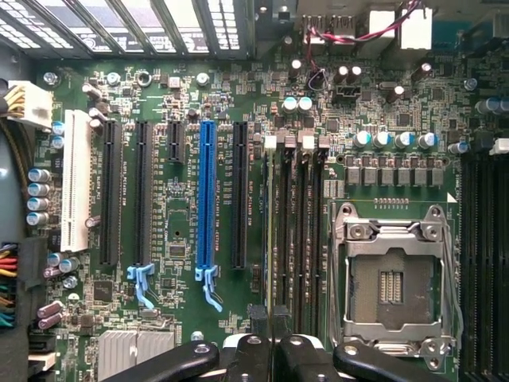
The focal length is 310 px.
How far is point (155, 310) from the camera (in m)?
0.200
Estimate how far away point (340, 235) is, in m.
0.196
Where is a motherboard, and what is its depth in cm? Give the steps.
Location: (223, 196)
Edges: (29, 215), (460, 214)
Span in the image = sqrt((460 - 29)^2 + (215 - 214)^2) = 431 px
True span ≈ 27.3 cm
Depth = focal length * true span / span in the image = 310 * 27.3 / 431 = 19.6 cm
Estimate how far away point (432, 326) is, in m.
0.191
